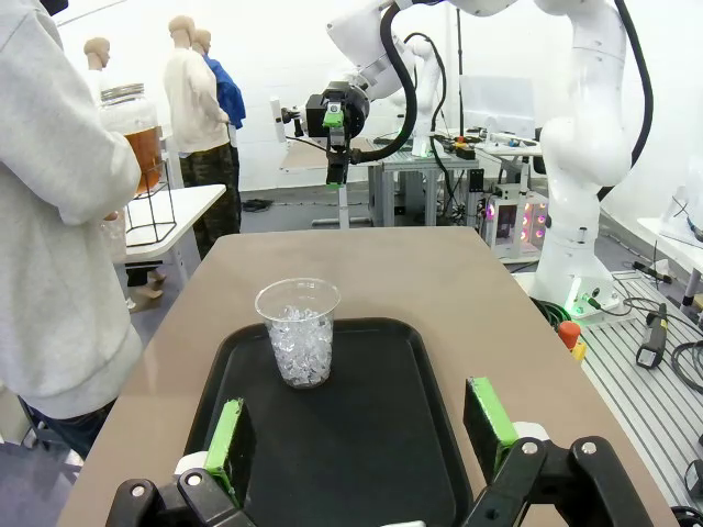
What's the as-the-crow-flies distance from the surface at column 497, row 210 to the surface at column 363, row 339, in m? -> approximately 2.17 m
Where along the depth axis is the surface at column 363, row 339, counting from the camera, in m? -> approximately 0.53 m
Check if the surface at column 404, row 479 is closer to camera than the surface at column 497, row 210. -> yep
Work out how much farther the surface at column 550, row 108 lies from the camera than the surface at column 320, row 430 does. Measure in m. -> approximately 3.24 m
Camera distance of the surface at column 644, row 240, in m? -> approximately 2.46 m
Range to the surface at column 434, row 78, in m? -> approximately 2.17 m
